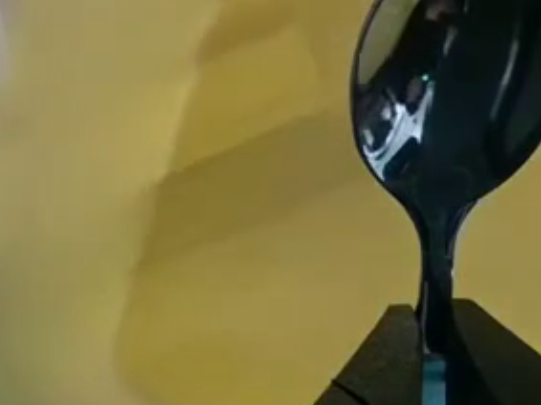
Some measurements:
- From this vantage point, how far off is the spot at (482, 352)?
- From the look of it, the spot at (482, 352) is 79 mm from the camera.
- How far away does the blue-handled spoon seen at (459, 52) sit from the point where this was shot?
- The distance between the lens and the blue-handled spoon seen at (459, 52) is 92 mm.
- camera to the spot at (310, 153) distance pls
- Seen from the camera, the spot at (310, 153) lies at a depth of 176 mm.
